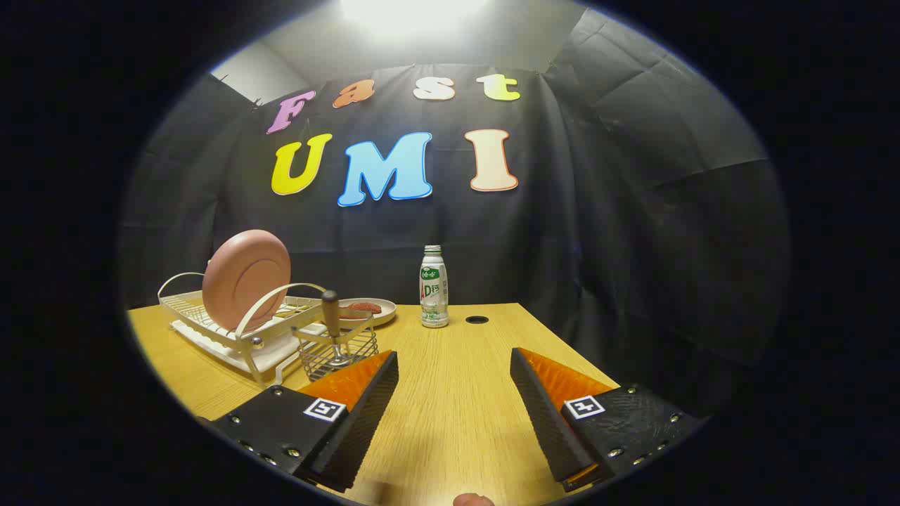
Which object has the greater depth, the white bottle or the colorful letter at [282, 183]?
the colorful letter
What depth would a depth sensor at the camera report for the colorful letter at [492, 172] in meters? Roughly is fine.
0.70 metres
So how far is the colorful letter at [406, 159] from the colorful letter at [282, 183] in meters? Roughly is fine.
0.56 metres
